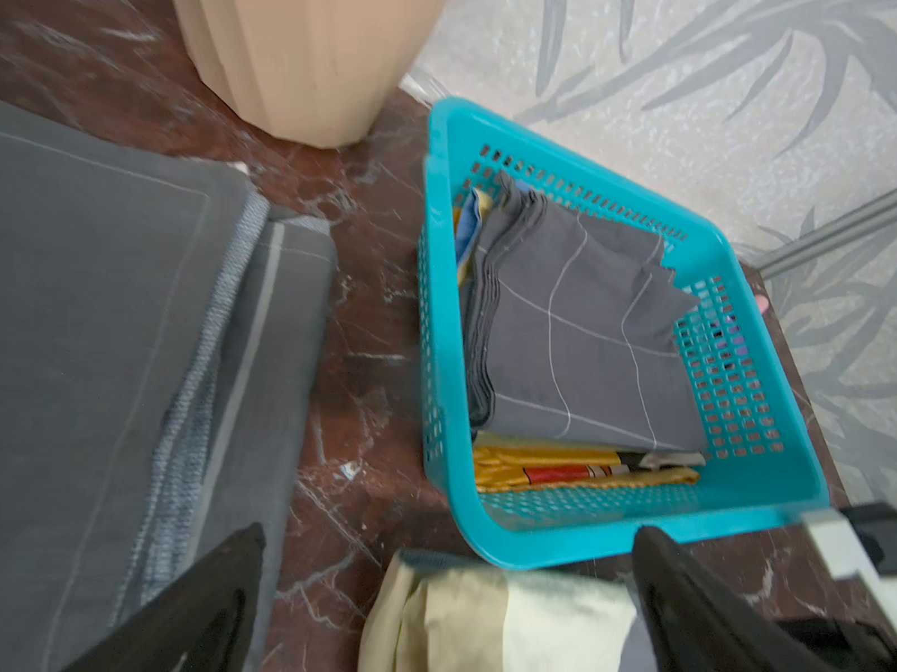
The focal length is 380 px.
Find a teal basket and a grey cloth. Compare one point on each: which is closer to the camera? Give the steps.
Teal basket: at (762, 479), depth ≈ 32.8 cm
Grey cloth: at (576, 372), depth ≈ 29.5 cm
Depths: 29.5 < 32.8
Answer: grey cloth
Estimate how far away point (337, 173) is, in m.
0.317
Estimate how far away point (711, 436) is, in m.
0.364
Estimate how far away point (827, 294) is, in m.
0.660
